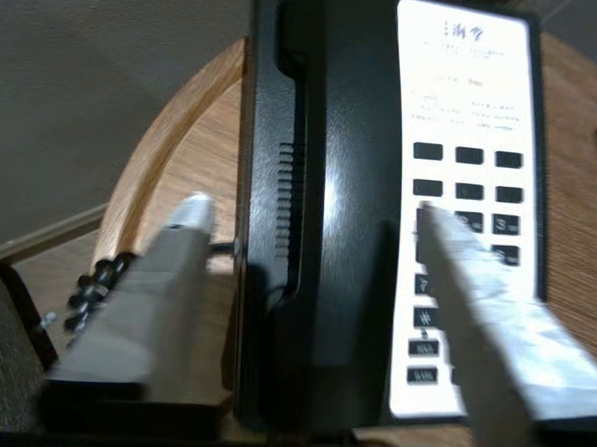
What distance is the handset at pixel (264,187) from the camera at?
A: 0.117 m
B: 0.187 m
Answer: B
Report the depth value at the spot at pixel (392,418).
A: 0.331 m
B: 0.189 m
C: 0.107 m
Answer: B
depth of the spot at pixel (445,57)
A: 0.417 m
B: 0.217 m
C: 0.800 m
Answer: B
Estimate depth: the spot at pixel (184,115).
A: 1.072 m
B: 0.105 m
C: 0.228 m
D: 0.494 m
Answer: C
